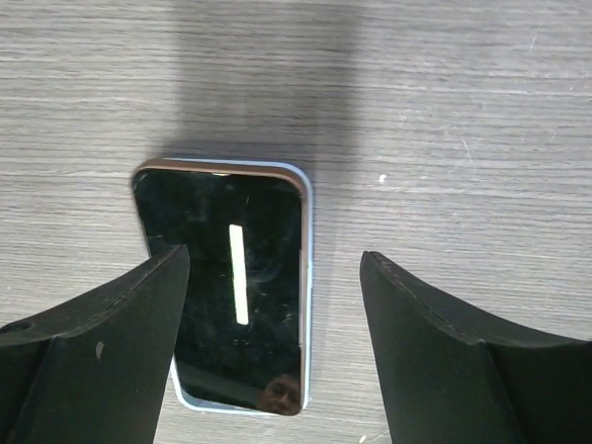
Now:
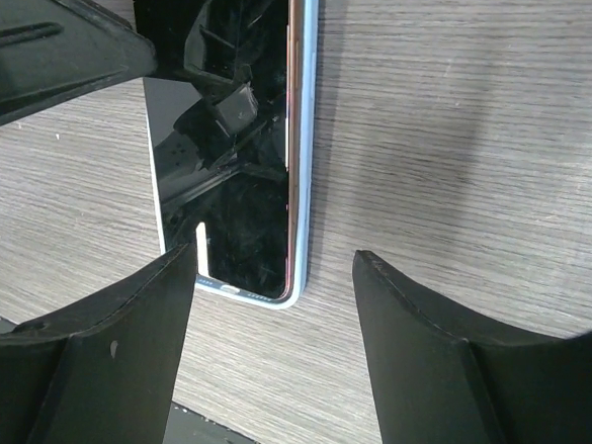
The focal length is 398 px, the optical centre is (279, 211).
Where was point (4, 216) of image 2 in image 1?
out of view
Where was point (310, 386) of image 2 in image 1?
out of view
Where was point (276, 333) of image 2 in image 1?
[239, 433]
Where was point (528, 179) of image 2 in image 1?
hidden
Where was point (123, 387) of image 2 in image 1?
on the gripper
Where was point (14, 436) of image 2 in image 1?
on the gripper
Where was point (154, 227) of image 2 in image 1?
hidden
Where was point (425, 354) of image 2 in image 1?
on the gripper
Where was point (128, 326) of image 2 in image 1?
on the gripper
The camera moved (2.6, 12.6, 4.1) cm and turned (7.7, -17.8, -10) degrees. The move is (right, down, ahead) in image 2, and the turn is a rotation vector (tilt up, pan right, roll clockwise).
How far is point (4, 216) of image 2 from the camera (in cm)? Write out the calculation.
In image 1: out of view, so can't triangulate
Estimated depth ≈ 29.0 cm
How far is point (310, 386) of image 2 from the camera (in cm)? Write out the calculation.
In image 1: out of view, so can't triangulate
Estimated depth ≈ 21.5 cm
